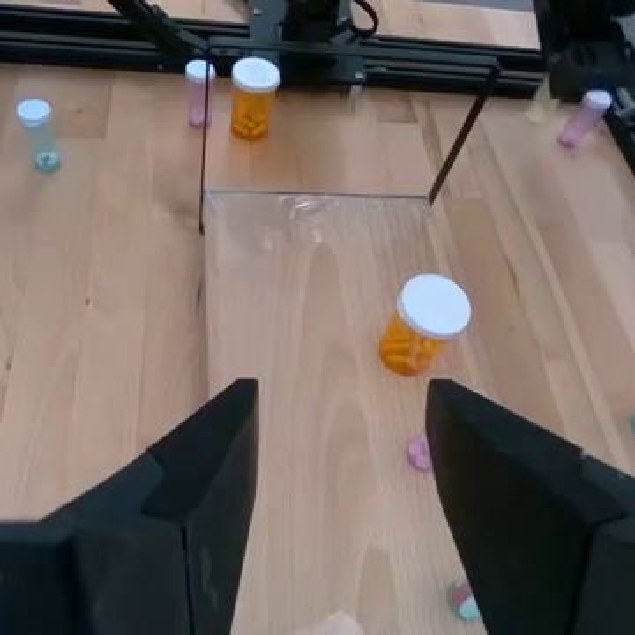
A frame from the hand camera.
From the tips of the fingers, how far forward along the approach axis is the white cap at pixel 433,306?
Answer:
Looks like 9.6 inches.
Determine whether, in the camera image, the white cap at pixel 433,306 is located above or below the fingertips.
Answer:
In the camera image, the white cap at pixel 433,306 is above the fingertips.
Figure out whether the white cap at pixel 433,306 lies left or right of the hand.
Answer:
Easy: right.
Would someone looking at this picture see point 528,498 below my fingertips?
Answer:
Yes.
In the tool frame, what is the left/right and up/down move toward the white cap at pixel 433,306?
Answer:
Go 3.3 inches to the right and 2.6 inches down.
